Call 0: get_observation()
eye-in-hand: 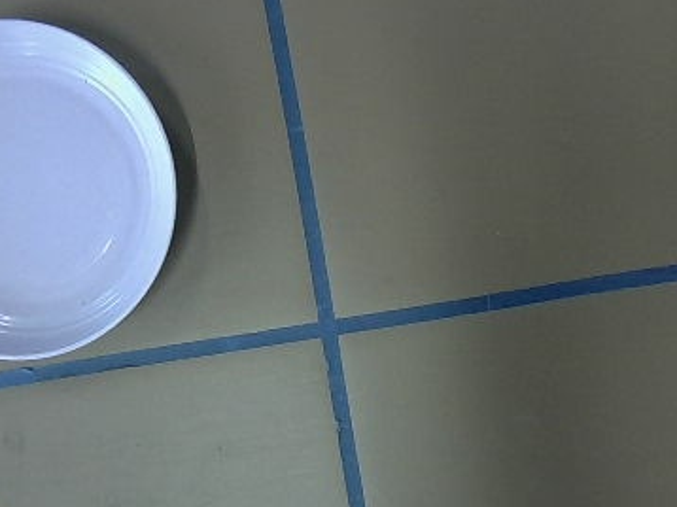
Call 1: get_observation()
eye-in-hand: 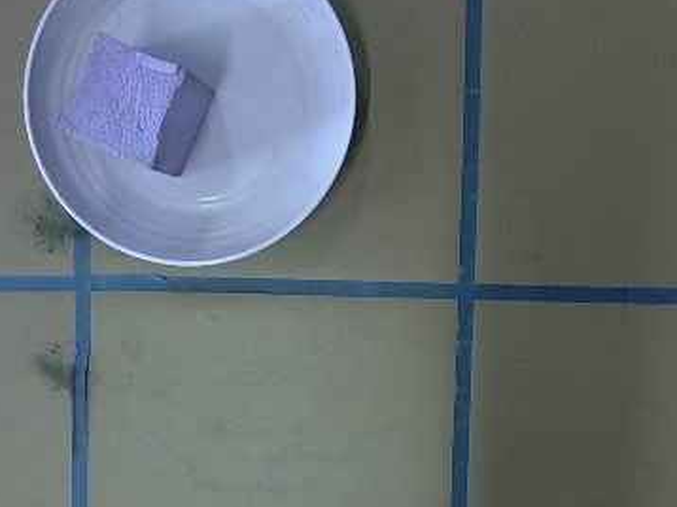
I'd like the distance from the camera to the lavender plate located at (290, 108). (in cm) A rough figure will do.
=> roughly 54 centimeters
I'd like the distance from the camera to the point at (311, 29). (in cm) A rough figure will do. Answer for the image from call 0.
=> roughly 52 centimeters
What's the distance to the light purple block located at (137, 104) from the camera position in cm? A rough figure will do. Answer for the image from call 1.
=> roughly 48 centimeters
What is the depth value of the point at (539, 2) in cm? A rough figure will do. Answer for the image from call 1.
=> roughly 53 centimeters
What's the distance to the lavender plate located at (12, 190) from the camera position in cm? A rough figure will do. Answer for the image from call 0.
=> roughly 54 centimeters
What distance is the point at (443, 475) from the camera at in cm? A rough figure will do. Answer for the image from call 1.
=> roughly 54 centimeters
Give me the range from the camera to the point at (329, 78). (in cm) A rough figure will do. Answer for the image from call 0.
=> roughly 52 centimeters
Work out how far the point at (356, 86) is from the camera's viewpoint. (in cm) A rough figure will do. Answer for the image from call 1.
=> roughly 51 centimeters
